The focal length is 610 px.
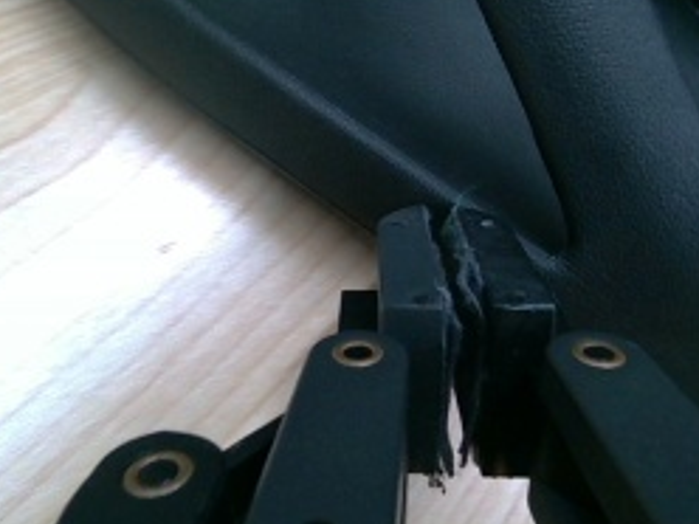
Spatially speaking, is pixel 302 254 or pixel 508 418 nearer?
pixel 508 418

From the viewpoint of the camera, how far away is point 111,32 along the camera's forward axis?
0.398 ft

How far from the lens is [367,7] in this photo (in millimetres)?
126

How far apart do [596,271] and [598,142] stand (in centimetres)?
2.1

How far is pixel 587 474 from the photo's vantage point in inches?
2.39

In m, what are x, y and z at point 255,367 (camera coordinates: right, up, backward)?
(-0.017, -0.019, -0.113)

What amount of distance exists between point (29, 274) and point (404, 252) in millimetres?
65

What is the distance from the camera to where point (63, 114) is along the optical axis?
116 mm

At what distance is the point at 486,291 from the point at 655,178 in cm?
3.0

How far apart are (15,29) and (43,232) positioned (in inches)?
1.63

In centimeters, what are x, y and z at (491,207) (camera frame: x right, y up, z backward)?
(2.4, 0.9, -10.1)

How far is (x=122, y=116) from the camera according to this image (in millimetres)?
119

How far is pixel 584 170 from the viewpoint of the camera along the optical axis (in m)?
0.087

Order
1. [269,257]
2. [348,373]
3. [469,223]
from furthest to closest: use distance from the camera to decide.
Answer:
[269,257]
[469,223]
[348,373]

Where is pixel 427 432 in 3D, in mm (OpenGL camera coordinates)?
(10, -22, -79)

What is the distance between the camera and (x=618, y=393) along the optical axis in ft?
0.211

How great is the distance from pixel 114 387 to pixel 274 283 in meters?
0.033

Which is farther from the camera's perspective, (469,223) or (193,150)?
(193,150)

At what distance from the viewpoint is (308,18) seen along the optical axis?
10.8 cm

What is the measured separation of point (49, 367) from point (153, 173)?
3.9 cm

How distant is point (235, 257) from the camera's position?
11.8 cm

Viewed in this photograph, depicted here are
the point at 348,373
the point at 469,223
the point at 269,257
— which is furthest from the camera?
the point at 269,257

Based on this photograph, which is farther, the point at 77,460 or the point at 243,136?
the point at 243,136
